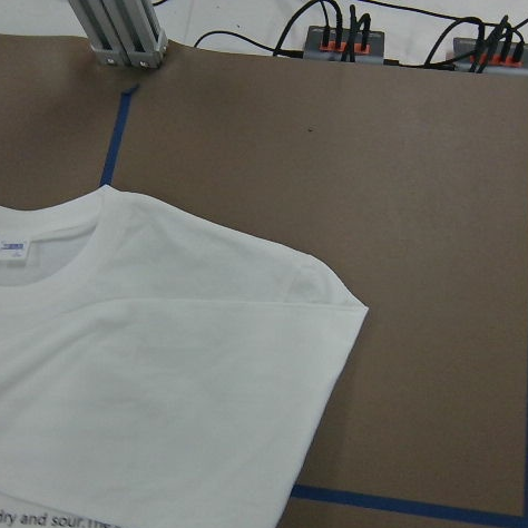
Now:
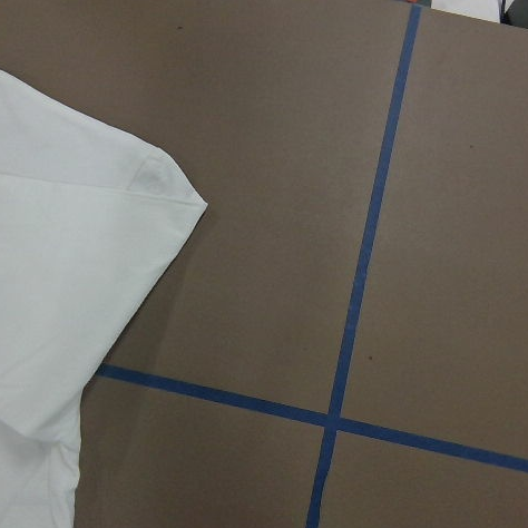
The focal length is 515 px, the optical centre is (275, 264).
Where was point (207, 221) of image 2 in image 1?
[370, 325]
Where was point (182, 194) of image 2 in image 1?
[340, 300]
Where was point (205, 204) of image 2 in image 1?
[365, 308]
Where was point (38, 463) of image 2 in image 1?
out of view
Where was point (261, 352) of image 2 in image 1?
[445, 457]
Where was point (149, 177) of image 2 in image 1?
[305, 286]
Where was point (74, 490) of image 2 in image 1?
out of view
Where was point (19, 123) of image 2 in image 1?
[170, 244]
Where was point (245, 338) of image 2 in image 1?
[427, 443]
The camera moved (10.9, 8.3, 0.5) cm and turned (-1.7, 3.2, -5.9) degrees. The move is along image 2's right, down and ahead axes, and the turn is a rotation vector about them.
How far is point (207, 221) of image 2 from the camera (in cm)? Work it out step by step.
In image 1: (370, 325)
Lens distortion: small
Without the rotation = (370, 325) rotated by (1.7, -3.2, 5.9) degrees = (334, 317)
Disparity in x = 334 - 207 = 127 px
Pixels from centre = 334 - 275 = 59 px
Depth = (focal length * move right - pixels from centre * move ahead) / disparity = (515 * 10.9 - 59 * 0.5) / 127 = (5613.5 - 29.5) / 127 = 5584 / 127 = 44.0 cm
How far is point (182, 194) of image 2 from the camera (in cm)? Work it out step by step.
In image 1: (340, 300)
Lens distortion: small
Without the rotation = (340, 300) rotated by (1.7, -3.2, 5.9) degrees = (308, 290)
Disparity in x = 308 - 182 = 126 px
Pixels from centre = 308 - 275 = 33 px
Depth = (focal length * move right - pixels from centre * move ahead) / disparity = (515 * 10.9 - 33 * 0.5) / 126 = (5613.5 - 16.5) / 126 = 5597 / 126 = 44.4 cm
